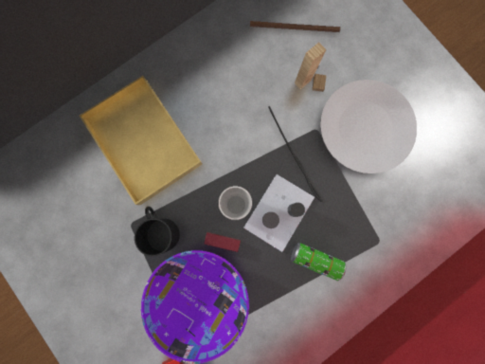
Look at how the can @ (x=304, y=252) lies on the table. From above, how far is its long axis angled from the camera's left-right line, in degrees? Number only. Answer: 23
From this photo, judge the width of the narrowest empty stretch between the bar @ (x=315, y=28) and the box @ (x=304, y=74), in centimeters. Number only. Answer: 13.9
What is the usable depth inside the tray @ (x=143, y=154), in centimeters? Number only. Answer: 3.3
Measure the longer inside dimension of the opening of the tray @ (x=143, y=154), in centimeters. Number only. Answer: 28.7
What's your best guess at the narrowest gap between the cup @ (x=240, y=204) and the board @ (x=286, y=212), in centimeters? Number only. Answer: 2.1
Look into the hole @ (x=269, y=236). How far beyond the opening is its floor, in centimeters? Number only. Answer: 0.6
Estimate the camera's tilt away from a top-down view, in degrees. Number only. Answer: 7
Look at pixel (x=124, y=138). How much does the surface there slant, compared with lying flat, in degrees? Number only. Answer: 0
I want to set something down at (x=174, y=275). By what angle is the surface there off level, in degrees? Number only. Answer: 38
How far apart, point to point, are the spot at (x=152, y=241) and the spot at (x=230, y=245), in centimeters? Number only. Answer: 21.7
